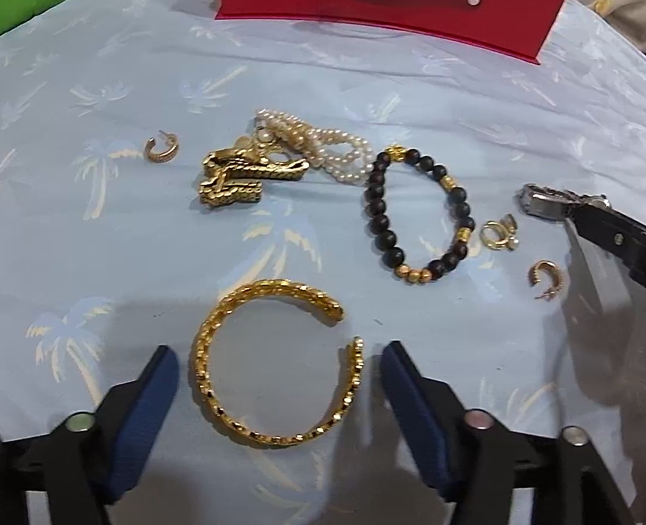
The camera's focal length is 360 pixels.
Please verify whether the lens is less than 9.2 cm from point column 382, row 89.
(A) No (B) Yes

(A)

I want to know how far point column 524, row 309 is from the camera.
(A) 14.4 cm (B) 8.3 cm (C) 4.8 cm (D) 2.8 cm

(A)

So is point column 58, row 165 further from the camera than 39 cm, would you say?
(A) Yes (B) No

(B)

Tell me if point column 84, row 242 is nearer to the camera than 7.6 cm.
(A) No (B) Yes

(A)

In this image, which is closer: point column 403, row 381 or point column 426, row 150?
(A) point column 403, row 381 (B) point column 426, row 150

(A)

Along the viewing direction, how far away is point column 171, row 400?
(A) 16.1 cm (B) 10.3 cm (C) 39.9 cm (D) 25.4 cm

(B)

